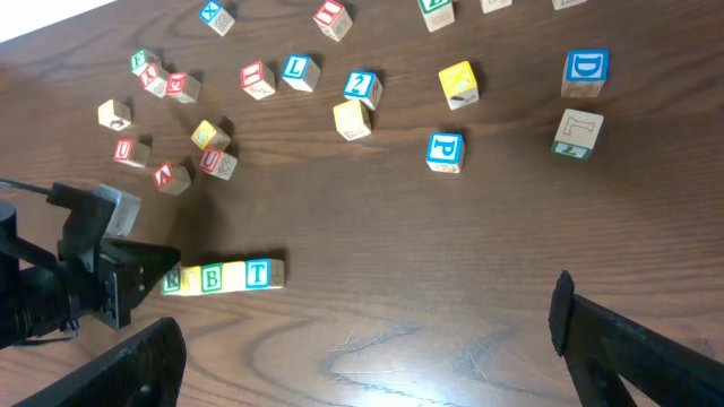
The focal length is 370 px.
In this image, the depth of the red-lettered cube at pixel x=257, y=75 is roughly 44cm.
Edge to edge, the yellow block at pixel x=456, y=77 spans 3cm.
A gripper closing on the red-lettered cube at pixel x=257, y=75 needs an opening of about 4cm.
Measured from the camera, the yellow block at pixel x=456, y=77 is 35cm away.
